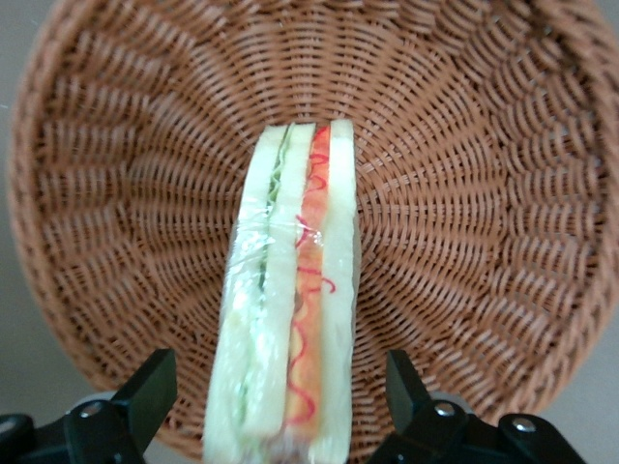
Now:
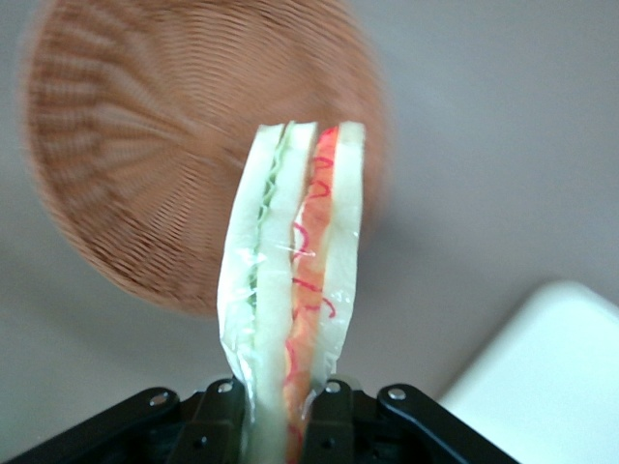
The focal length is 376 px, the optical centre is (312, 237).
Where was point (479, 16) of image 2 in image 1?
out of view
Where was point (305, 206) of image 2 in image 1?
moved
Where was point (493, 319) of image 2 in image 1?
out of view
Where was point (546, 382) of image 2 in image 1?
out of view
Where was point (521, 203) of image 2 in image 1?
out of view
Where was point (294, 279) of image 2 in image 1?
moved
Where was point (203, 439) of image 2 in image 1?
on the gripper
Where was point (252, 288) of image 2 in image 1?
moved
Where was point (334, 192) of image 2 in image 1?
moved
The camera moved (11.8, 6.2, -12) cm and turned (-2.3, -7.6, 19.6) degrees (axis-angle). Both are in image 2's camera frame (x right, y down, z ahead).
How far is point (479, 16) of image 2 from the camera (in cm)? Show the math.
In image 1: out of view, so can't triangulate
Estimated depth ~ 29.1 cm
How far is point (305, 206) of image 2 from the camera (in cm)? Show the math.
In image 1: it moved, so can't triangulate
Estimated depth ~ 13.6 cm
